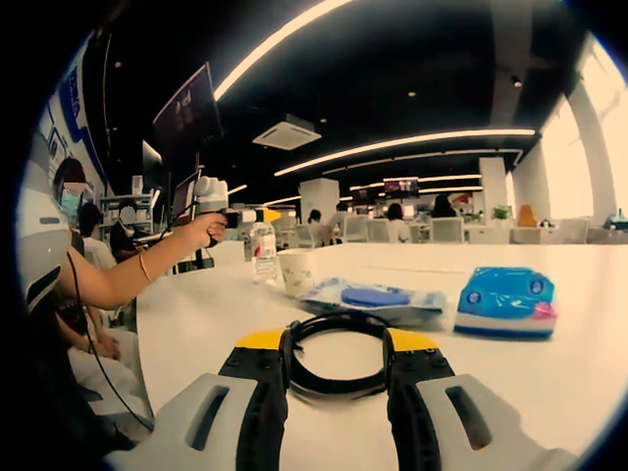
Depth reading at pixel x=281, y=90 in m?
2.39
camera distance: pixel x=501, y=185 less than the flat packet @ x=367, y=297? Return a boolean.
false
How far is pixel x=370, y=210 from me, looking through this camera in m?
4.12
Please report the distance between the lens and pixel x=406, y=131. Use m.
3.70
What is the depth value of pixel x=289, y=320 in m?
0.27
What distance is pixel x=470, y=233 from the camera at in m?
2.64
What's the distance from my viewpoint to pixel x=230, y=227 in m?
0.40
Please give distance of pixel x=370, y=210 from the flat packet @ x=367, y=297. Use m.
3.94
